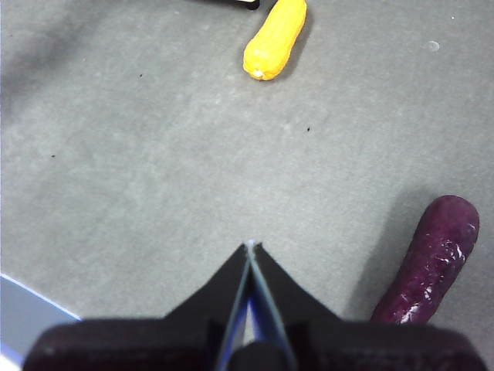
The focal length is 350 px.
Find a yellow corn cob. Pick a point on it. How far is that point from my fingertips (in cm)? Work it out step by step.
Where the fingertips would meet: at (252, 251), depth ≈ 13.4 cm
Yellow corn cob: at (275, 39), depth ≈ 37.2 cm
Forward = object depth − fingertip depth = 37.2 − 13.4 = 23.8 cm
Right of the fingertips ≈ 2.4 cm
Down from the fingertips ≈ -18.0 cm
Straight-line distance = √(forward² + right² + down²) = √(23.8² + 2.4² + (-18.0)²) = 29.9 cm
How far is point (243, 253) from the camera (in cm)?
11.7
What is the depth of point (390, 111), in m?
0.36
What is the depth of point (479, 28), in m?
0.40
